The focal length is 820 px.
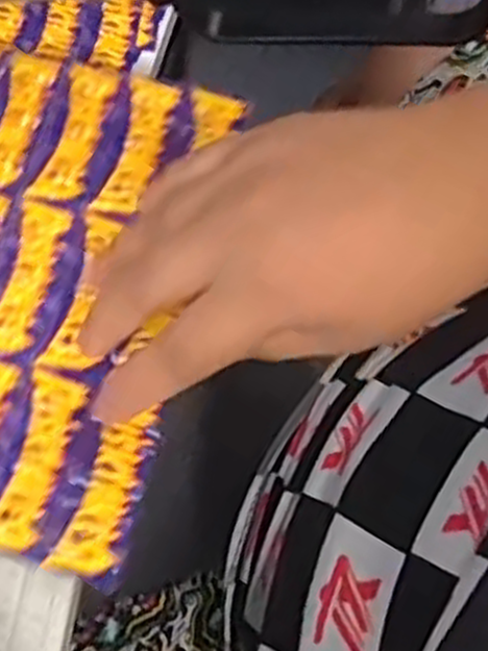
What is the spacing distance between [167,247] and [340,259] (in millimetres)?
53

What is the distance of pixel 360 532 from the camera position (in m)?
0.330

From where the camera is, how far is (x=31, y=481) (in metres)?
0.282

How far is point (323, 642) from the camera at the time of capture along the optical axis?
323 millimetres

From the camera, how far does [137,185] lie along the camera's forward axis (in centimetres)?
31.6

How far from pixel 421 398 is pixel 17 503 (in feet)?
0.542

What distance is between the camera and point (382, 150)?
22.2 cm

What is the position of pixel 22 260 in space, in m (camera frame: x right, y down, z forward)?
(-0.084, -0.025, 0.306)

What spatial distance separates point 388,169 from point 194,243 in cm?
5.8

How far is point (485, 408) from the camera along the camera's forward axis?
32.4cm

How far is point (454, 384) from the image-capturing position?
344mm

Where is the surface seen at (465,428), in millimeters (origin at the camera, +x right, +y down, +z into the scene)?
(82, 37, 324)

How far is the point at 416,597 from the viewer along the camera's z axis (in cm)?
30.4

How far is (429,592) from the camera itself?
0.301 meters

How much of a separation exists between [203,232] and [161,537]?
0.569 metres

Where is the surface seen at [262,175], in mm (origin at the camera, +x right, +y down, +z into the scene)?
(5, -43, 230)

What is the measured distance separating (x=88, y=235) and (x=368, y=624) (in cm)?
17.3
